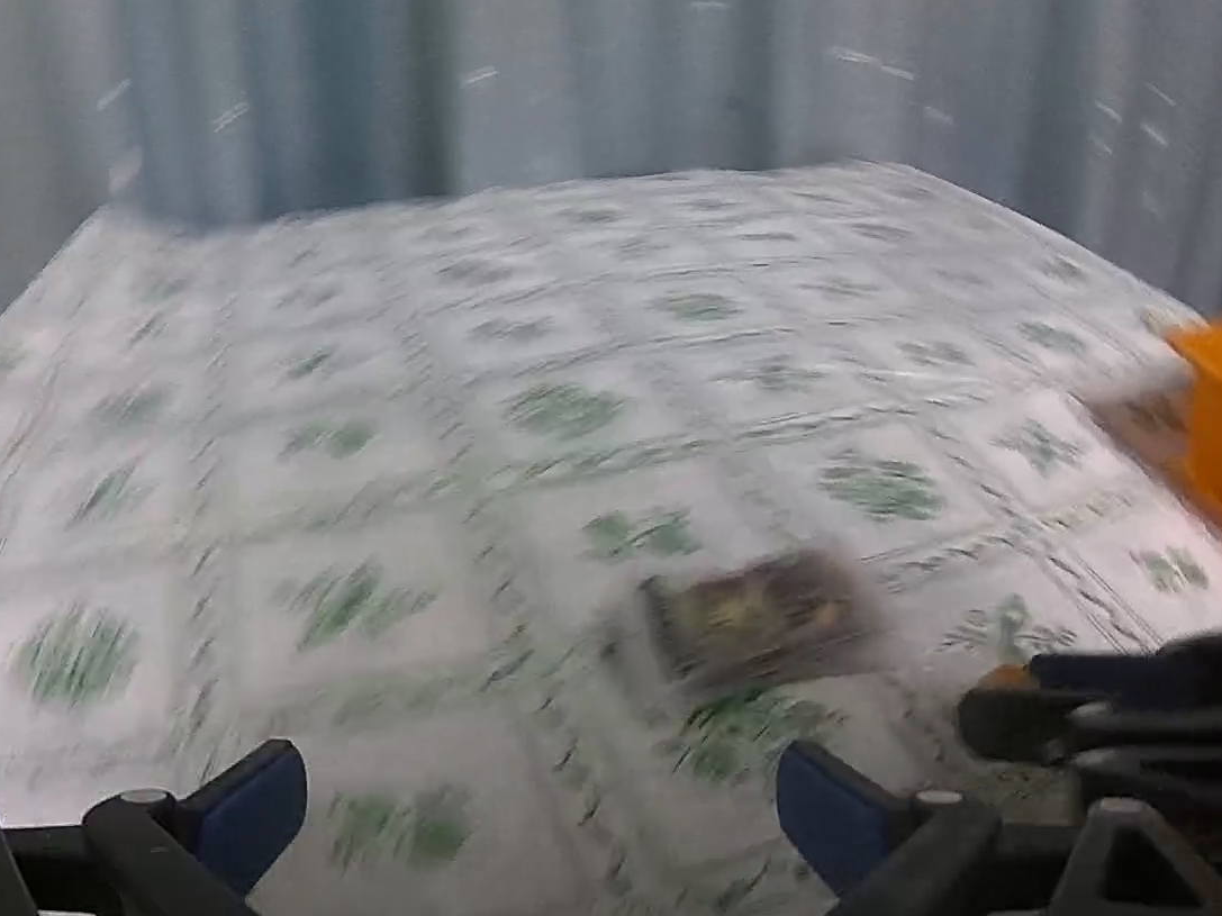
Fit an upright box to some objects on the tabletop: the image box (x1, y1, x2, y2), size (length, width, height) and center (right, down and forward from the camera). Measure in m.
- clear plastic packet: [607, 548, 870, 717], [0.075, 0.045, 0.019], [0.039, 0.052, 0.241] m

